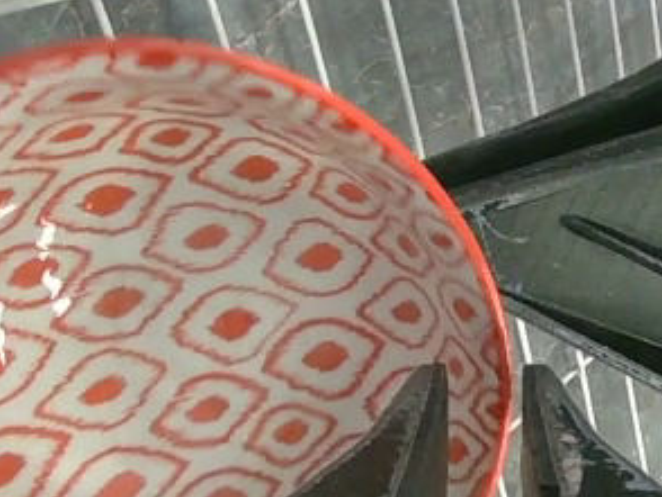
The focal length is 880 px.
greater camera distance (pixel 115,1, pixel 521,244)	pixel 115,1
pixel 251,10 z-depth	10.7in
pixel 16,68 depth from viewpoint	6.5in
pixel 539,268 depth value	7.1in
